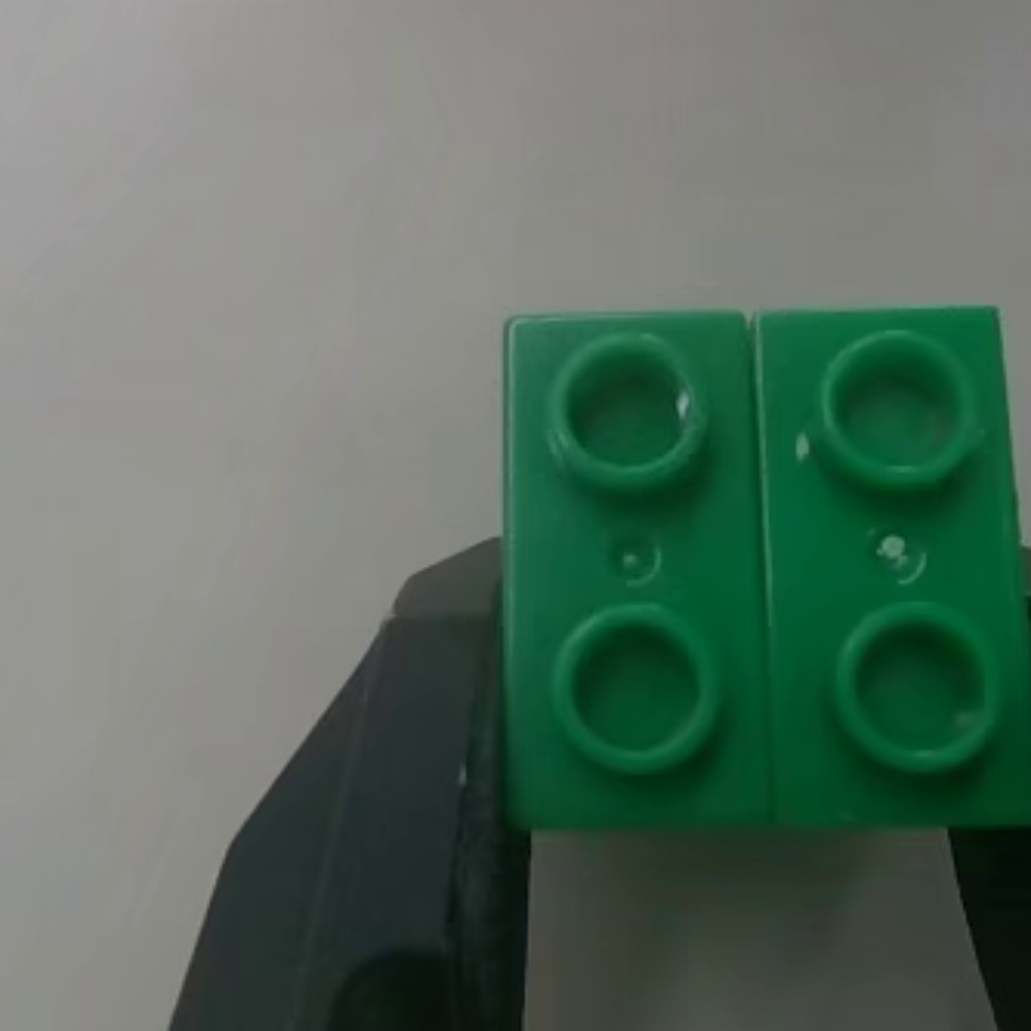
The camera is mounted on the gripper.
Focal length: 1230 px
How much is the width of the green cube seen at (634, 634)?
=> 17 mm
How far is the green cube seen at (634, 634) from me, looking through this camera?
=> 77 mm
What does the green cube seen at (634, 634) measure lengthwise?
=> 33 mm
